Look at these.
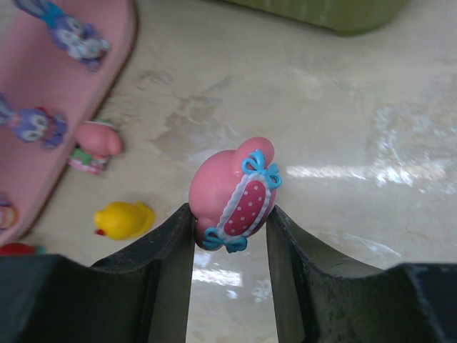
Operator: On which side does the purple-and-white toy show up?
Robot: left
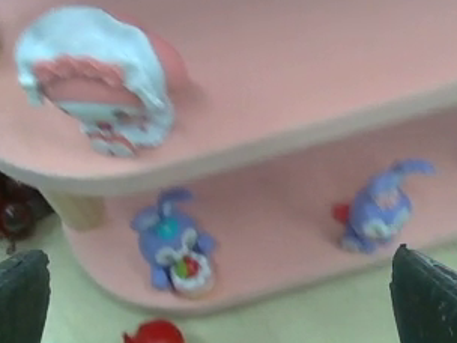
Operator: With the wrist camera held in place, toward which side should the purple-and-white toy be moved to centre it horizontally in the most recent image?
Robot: left
